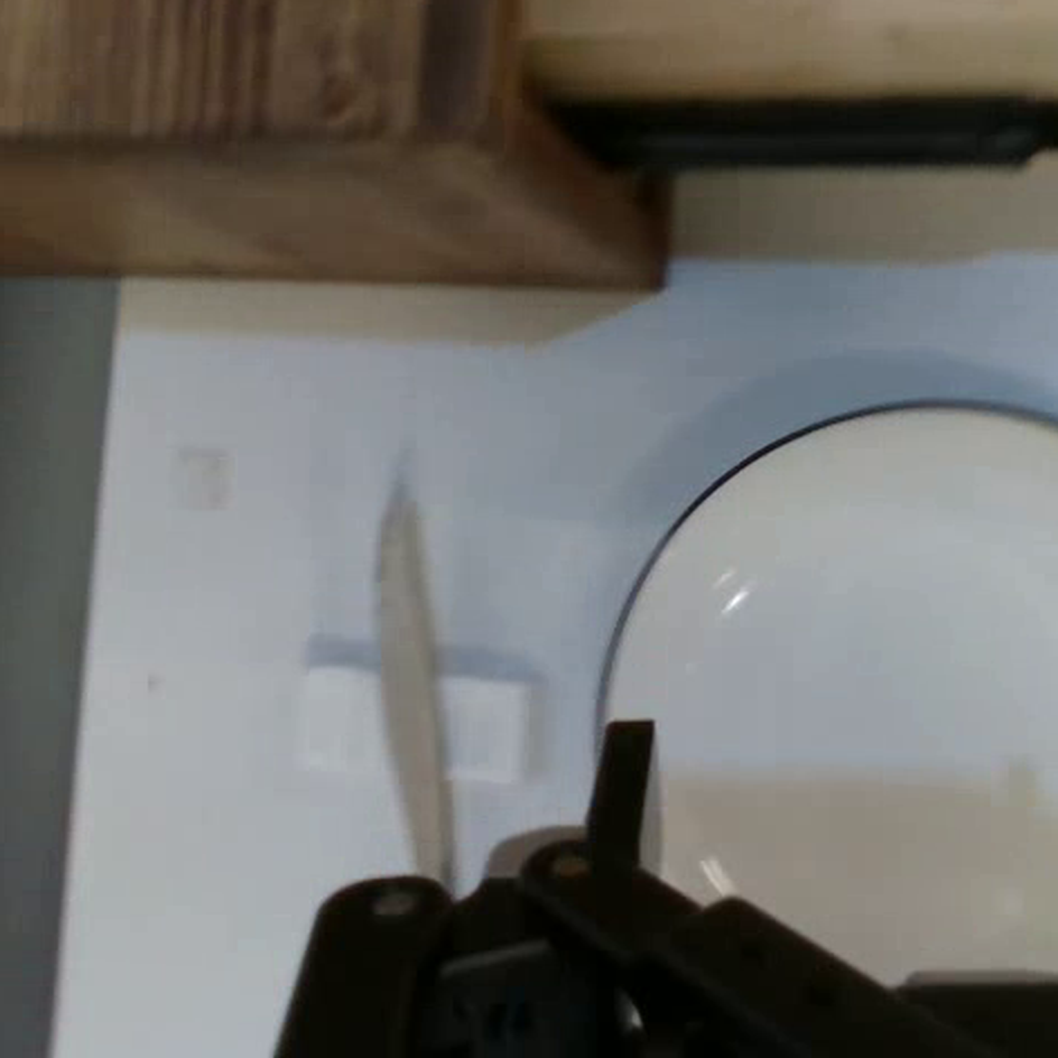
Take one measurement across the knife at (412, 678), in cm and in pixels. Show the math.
True size ~ 1.9 cm
Opposite edges: (379, 682), (439, 675)
Apparent size = sqrt((439 - 379)**2 + (682 - 675)**2) = 60 px
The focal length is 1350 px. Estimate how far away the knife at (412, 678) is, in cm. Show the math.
Distance from the camera = focal length * true size / apparent size = 1350 * 1.9 / 60 = 42.8 cm
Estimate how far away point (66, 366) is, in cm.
47.3
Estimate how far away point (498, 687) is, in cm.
40.8
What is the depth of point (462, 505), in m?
0.420
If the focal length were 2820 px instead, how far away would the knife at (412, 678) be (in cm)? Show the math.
Distance from the camera = focal length * true size / apparent size = 2820 * 1.9 / 60 = 89.3 cm
